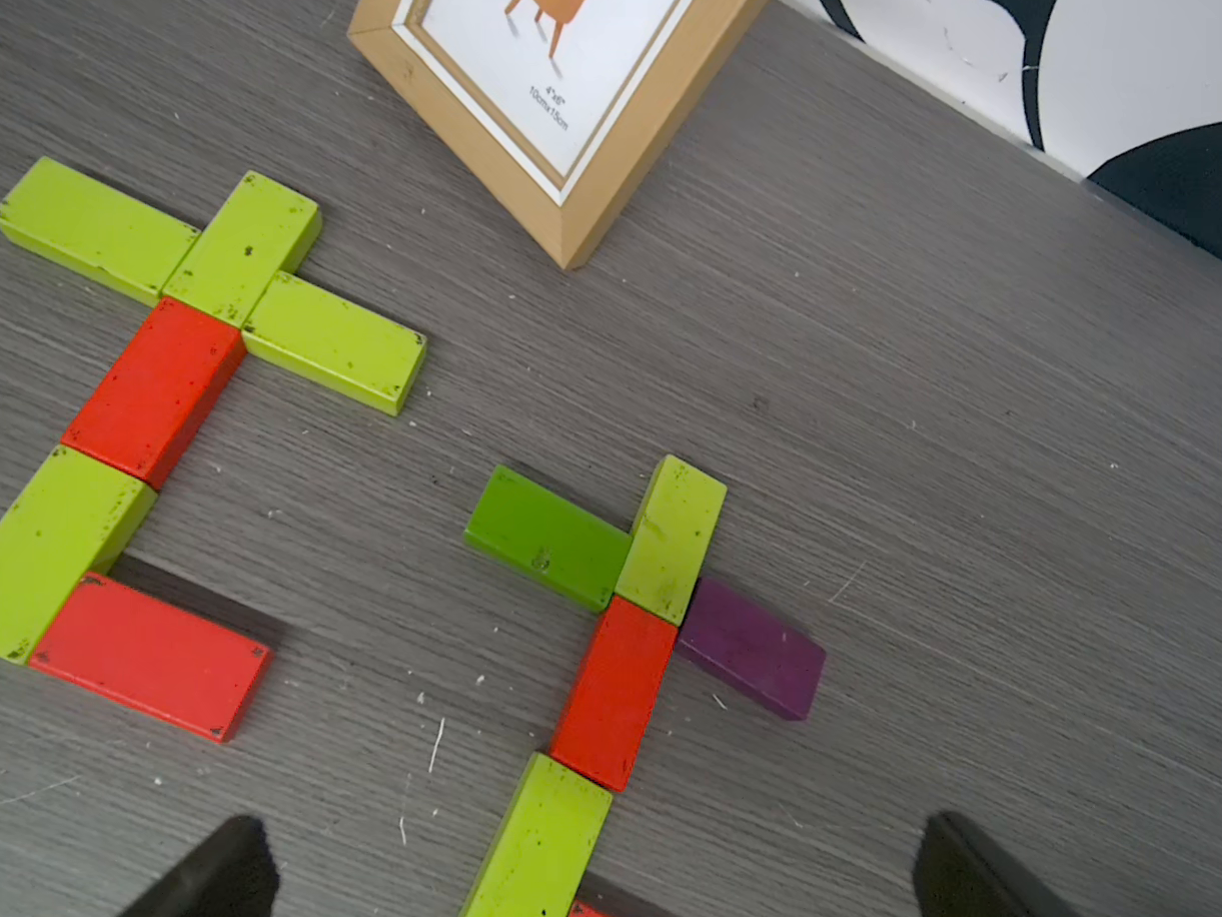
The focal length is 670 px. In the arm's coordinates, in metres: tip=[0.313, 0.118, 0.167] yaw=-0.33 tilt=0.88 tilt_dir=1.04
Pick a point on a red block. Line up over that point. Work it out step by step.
Red block: at (125, 647)
Going straight down, the gripper lands at: (506, 798)
Gap right in the image ≈ -0.121 m
Gap up in the image ≈ 0.040 m
Image right, in the arm's axes = (cos(yaw), sin(yaw)) = (cos(-0.33), sin(-0.33)) = (0.946, -0.324)
Image up, in the arm's axes = (-sin(yaw), cos(yaw)) = (0.324, 0.946)
Move = gap right * image right + gap up * image up = -0.121 * (0.946, -0.324) + 0.040 * (0.324, 0.946) = (-0.102, 0.077) m
New position = tip + move = (0.313, 0.118) + (-0.102, 0.077) = (0.211, 0.195) m
Length of the move = sqrt((-0.102)^2 + 0.077^2) = 0.128 m
Lined up already (within 0.02 m)? 0.128 >= 0.02, so no
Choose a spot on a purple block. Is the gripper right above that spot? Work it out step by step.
Purple block: at (733, 639)
Going straight down, the gripper lands at: (506, 798)
Gap right in the image ≈ 0.083 m
Gap up in the image ≈ 0.053 m
Image right, in the arm's axes = (cos(yaw), sin(yaw)) = (cos(-0.33), sin(-0.33)) = (0.946, -0.324)
Image up, in the arm's axes = (-sin(yaw), cos(yaw)) = (0.324, 0.946)
Move = gap right * image right + gap up * image up = 0.083 * (0.946, -0.324) + 0.053 * (0.324, 0.946) = (0.096, 0.023) m
New position = tip + move = (0.313, 0.118) + (0.096, 0.023) = (0.409, 0.141) m
Length of the move = sqrt(0.096^2 + 0.023^2) = 0.099 m
Lined up (within 0.02 m)? 0.099 >= 0.02, so no
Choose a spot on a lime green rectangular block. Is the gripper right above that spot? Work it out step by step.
Lime green rectangular block: at (65, 217)
Going straight down, the gripper lands at: (506, 798)
Gap right in the image ≈ -0.174 m
Gap up in the image ≈ 0.179 m
Image right, in the arm's axes = (cos(yaw), sin(yaw)) = (cos(-0.33), sin(-0.33)) = (0.946, -0.324)
Image up, in the arm's axes = (-sin(yaw), cos(yaw)) = (0.324, 0.946)
Move = gap right * image right + gap up * image up = -0.174 * (0.946, -0.324) + 0.179 * (0.324, 0.946) = (-0.107, 0.226) m
New position = tip + move = (0.313, 0.118) + (-0.107, 0.226) = (0.206, 0.344) m
Length of the move = sqrt((-0.107)^2 + 0.226^2) = 0.250 m
Lined up (within 0.02 m)? 0.250 >= 0.02, so no
